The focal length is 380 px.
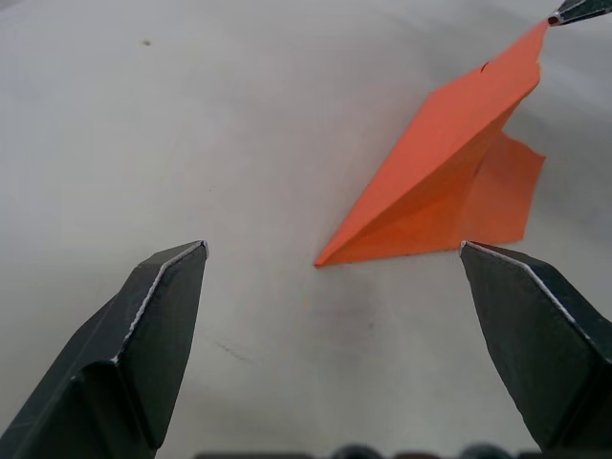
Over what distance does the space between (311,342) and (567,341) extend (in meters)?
0.075

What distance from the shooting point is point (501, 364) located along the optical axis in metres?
0.081

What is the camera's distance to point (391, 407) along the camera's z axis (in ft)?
0.378

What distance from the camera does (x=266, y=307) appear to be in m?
0.124

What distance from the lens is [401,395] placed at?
0.118 meters

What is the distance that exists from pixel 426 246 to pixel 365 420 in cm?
7.2

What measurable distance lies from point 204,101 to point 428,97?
0.399ft

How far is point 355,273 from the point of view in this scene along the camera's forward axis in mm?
139

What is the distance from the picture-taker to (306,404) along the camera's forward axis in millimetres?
110

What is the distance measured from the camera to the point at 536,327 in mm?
69

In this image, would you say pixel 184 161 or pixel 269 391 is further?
pixel 184 161

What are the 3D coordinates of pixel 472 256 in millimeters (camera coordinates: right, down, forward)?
(43, 7, 96)

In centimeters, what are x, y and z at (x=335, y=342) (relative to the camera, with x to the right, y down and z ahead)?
(0.9, 3.7, 12.3)

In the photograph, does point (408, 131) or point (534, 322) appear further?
point (408, 131)

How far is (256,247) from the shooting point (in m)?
0.136

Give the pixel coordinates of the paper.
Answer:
[450, 182]

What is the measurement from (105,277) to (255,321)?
0.049m

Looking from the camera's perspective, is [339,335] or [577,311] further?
[339,335]
